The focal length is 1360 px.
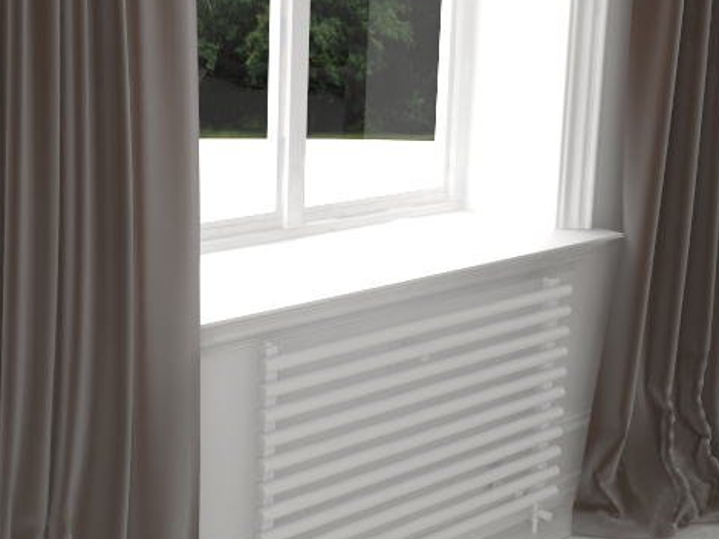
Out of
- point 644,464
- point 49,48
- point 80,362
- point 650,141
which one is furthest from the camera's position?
point 644,464

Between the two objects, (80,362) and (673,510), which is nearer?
(80,362)

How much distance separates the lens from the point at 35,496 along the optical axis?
2108mm

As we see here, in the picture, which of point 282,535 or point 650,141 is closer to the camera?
point 282,535

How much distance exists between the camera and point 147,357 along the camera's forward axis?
2158 millimetres

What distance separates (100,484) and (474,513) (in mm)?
1157

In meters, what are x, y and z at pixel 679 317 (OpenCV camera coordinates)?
(0.76, 0.11, 3.23)

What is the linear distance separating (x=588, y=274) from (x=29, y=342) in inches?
62.6

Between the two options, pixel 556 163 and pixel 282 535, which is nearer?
pixel 282 535

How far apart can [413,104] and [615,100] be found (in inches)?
18.7

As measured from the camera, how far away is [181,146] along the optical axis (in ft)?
7.04

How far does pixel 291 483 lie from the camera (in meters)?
2.51

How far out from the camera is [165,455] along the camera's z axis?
2.22 m

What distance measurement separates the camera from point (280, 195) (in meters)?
2.95

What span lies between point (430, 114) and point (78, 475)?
144 cm

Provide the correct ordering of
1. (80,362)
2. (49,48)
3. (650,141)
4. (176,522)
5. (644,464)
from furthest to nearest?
(644,464)
(650,141)
(176,522)
(80,362)
(49,48)

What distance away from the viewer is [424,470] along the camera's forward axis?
2.94 metres

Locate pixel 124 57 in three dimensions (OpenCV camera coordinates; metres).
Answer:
(-0.35, -0.32, 2.02)

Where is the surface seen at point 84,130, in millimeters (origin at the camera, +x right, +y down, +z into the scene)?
(-406, -205, 2002)

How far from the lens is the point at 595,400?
323cm

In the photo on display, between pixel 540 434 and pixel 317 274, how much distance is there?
0.71 meters

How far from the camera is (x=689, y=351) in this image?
3332 mm

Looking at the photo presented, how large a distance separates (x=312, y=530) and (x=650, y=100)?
4.00ft
